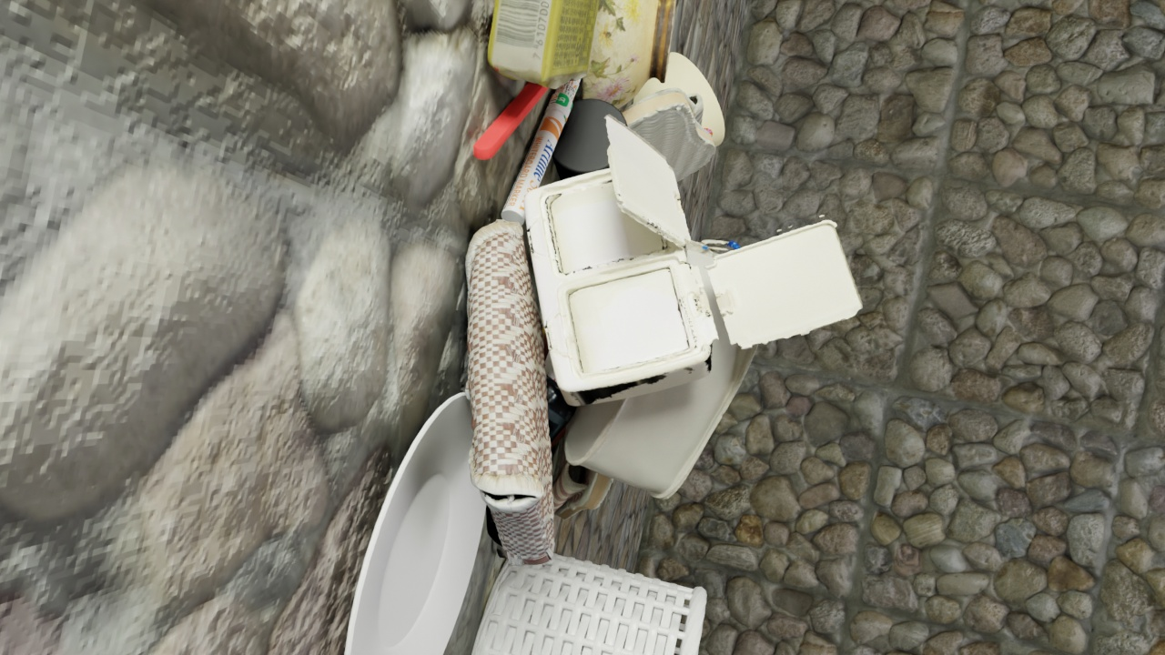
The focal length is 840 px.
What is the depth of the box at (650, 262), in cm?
47.9
